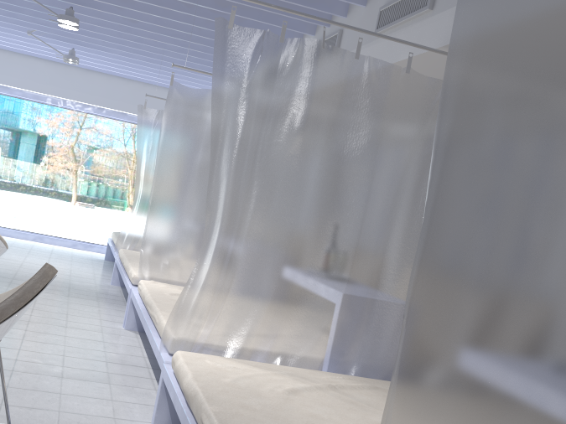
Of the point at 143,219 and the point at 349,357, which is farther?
the point at 143,219

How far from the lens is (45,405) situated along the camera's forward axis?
130 inches

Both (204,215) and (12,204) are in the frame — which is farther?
(12,204)

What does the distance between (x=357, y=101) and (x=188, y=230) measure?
2.37 meters

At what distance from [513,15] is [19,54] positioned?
9646 mm

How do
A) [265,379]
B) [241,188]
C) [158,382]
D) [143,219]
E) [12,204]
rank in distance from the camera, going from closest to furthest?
[265,379], [241,188], [158,382], [143,219], [12,204]

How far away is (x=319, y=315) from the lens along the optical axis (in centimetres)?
351

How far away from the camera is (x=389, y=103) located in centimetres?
351

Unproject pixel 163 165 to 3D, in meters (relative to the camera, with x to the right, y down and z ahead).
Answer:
(-0.88, -0.34, 5.46)

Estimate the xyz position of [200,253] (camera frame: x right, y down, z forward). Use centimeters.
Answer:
(-38, 19, 342)

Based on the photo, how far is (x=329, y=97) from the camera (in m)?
3.47

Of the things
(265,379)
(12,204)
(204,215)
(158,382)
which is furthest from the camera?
(12,204)

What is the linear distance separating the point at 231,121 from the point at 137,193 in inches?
177

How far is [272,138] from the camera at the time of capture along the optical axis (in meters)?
3.42

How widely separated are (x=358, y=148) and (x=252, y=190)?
53 centimetres

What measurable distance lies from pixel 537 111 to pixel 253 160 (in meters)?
2.25

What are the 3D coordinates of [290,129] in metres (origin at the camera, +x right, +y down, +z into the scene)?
(0.03, -0.37, 3.40)

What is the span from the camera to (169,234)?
5.52 m

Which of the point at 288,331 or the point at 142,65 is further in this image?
the point at 142,65

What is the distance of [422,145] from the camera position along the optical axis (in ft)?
12.0

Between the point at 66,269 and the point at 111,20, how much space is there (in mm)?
2786

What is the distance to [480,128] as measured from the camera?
1.21 meters

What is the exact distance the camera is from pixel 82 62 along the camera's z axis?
9718mm
